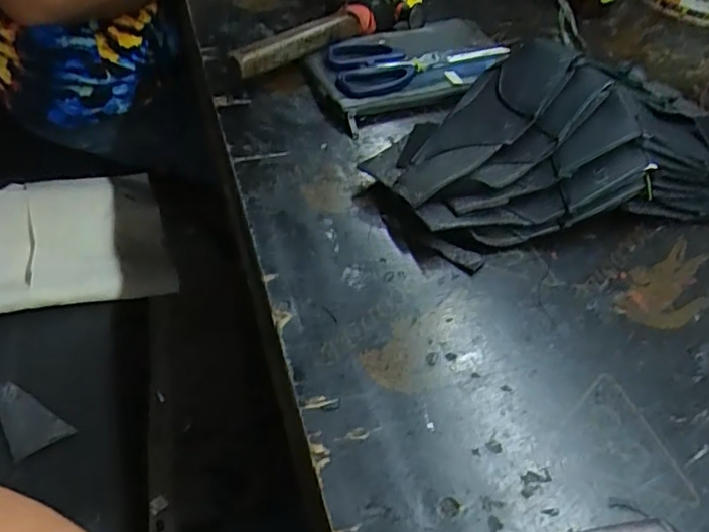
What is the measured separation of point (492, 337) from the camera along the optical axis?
1.341 feet

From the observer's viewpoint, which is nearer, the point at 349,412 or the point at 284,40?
the point at 349,412

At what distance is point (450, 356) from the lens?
15.62 inches

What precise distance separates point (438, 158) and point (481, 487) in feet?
0.820

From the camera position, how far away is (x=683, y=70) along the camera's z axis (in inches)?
25.25

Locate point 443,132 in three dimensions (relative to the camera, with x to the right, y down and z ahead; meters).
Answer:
(0.074, -0.110, 0.492)

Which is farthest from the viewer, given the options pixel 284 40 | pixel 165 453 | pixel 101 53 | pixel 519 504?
pixel 165 453

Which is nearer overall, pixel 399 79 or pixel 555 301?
pixel 555 301

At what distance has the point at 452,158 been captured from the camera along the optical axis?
1.541 ft

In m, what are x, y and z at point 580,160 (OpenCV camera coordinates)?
(0.172, -0.080, 0.453)

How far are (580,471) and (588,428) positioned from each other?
0.096 feet

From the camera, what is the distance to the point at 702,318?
434mm

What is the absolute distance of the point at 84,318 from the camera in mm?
654

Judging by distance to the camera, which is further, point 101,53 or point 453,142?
point 101,53

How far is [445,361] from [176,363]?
3.057ft

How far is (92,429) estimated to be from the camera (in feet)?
1.925

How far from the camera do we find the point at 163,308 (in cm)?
128.0

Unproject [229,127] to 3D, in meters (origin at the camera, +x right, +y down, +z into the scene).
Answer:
(-0.116, -0.128, 0.549)

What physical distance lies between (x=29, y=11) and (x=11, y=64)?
0.578 ft

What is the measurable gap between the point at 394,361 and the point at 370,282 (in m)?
0.067

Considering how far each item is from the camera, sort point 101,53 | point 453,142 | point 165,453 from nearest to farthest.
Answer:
1. point 453,142
2. point 101,53
3. point 165,453

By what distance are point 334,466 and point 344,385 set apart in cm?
5.2

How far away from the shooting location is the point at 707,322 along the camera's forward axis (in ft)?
1.422
